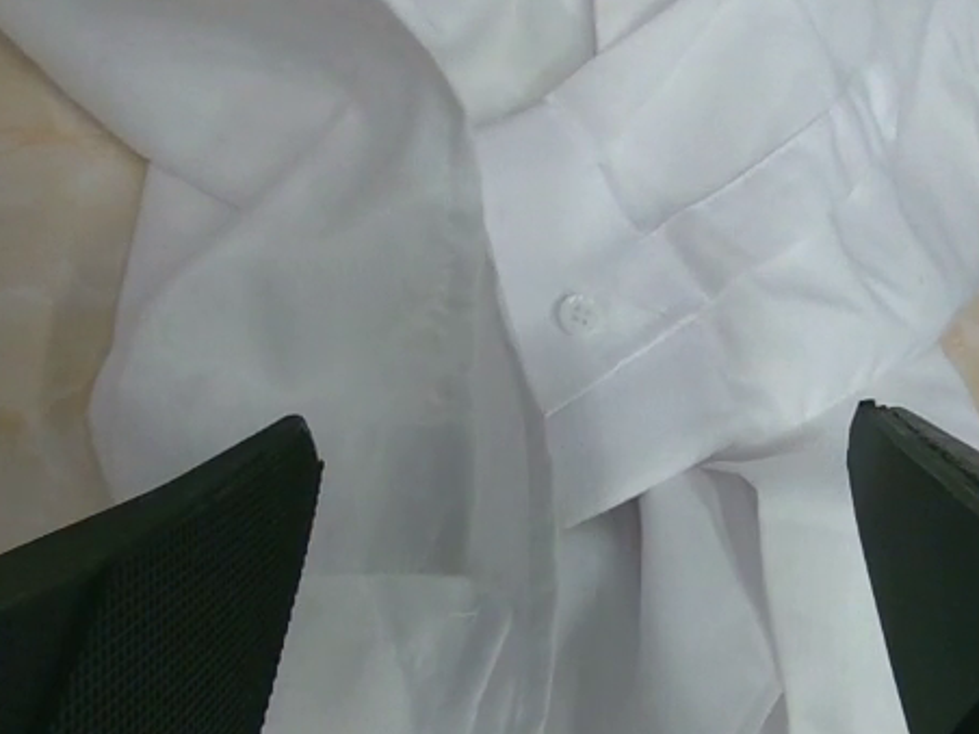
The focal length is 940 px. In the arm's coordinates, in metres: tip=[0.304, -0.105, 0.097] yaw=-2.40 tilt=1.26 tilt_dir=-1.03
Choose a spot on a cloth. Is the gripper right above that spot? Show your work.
Cloth: pixel (588, 72)
Spot straight below the gripper: (491, 465)
Gap right in the image: about 0.032 m
Gap up in the image: about 0.108 m
Image right, in the arm's axes = (cos(yaw), sin(yaw)) = (cos(-2.40), sin(-2.40)) = (-0.737, -0.675)
Image up, in the arm's axes = (-sin(yaw), cos(yaw)) = (0.675, -0.737)
Move = gap right * image right + gap up * image up = 0.032 * (-0.737, -0.675) + 0.108 * (0.675, -0.737) = (0.049, -0.101) m
Goal = tip + move = (0.304, -0.105) + (0.049, -0.101) = (0.353, -0.206) m
Distance to move = sqrt(0.049^2 + (-0.101)^2) = 0.112 m
Lined up (within 0.02 m)? 0.112 >= 0.02, so no
